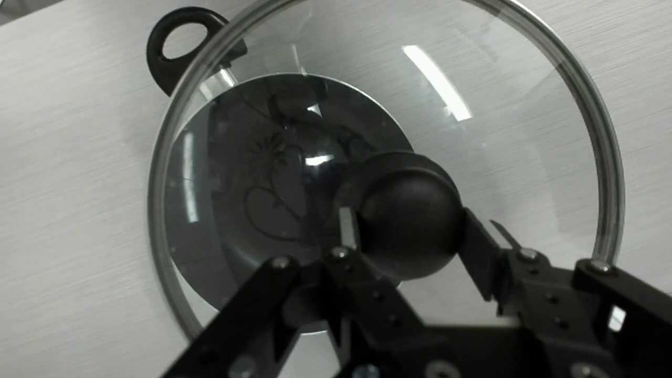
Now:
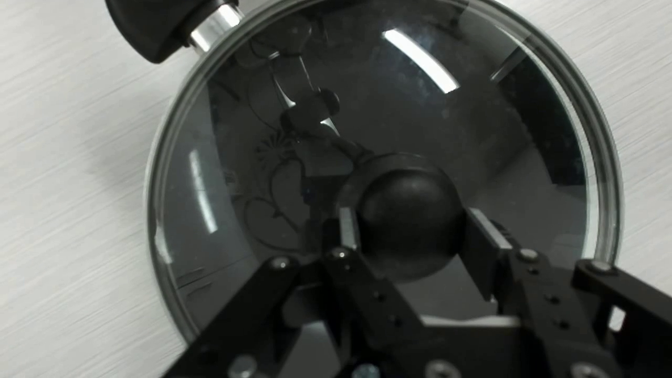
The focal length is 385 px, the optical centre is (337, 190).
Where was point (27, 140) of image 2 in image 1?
[81, 112]
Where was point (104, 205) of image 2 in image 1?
[130, 165]
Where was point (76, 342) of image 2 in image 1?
[104, 251]
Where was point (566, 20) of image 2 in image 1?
[480, 89]
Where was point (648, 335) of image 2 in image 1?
on the gripper
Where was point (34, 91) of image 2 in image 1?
[89, 78]
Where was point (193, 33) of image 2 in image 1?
[199, 87]
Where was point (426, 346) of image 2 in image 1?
on the gripper
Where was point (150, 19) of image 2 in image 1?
[173, 76]
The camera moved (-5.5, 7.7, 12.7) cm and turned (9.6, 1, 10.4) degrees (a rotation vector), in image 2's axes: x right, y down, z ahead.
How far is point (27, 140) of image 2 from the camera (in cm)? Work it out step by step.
Same point in image 1: (81, 112)
Lens distortion: small
Without the rotation = (81, 112) rotated by (-9.6, -1, -10.4) degrees = (70, 225)
Shift in y = 225 - 140 = 85 px
Pixels from centre = 225 - 190 = 35 px
Depth = (focal length * move down - pixels from centre * move ahead) / shift = (385 * 7.7 - 35 * 12.7) / 85 = (2964.5 - 444.5) / 85 = 2520 / 85 = 29.6 cm
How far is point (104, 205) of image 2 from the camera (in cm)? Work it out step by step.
Same point in image 1: (130, 165)
Lens distortion: small
Without the rotation = (130, 165) rotated by (-9.6, -1, -10.4) degrees = (124, 269)
Shift in y = 269 - 205 = 64 px
Pixels from centre = 269 - 190 = 79 px
Depth = (focal length * move down - pixels from centre * move ahead) / shift = (385 * 7.7 - 79 * 12.7) / 64 = (2964.5 - 1003.3) / 64 = 1961.2 / 64 = 30.6 cm
